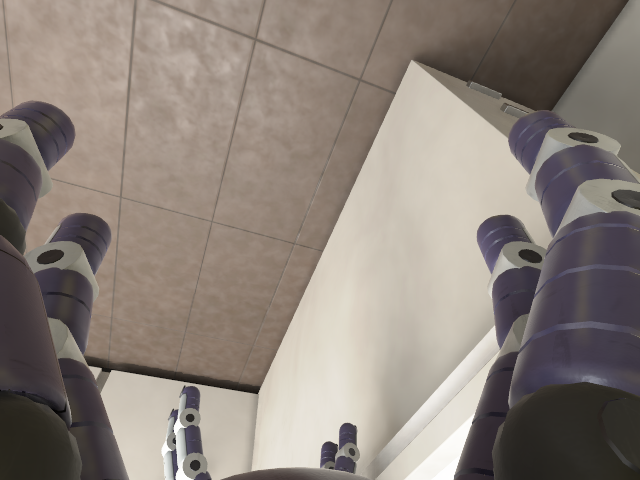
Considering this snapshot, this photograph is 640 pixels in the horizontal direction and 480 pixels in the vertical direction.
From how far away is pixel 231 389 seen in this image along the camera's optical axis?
1887mm

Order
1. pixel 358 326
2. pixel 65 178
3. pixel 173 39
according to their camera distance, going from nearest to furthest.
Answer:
pixel 358 326
pixel 173 39
pixel 65 178

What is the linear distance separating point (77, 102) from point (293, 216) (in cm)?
71.2

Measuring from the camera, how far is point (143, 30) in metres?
0.976

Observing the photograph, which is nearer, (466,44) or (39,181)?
(39,181)

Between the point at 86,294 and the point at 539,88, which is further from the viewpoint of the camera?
the point at 539,88

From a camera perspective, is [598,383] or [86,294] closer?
[598,383]

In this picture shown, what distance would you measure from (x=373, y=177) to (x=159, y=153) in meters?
0.660

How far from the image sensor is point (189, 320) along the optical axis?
1597 mm

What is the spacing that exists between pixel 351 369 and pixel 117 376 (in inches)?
50.71

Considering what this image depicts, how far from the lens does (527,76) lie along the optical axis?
1080mm

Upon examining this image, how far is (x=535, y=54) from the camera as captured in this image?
1.047 m

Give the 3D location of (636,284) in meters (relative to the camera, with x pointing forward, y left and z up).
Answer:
(0.075, -0.062, -0.009)

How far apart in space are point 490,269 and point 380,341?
0.578m

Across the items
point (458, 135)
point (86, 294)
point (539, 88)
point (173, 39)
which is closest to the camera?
point (86, 294)

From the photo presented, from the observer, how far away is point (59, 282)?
15.9 centimetres

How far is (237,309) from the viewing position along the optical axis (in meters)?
1.571

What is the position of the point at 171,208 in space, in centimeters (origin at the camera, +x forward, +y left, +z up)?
(128.2, 50.2, 10.6)

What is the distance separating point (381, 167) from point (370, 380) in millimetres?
541

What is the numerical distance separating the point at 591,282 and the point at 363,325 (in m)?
0.792

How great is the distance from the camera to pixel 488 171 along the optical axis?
559 millimetres

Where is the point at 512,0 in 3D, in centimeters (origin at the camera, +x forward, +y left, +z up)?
(97.1, -49.3, 61.3)

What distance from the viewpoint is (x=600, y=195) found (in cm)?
10.8
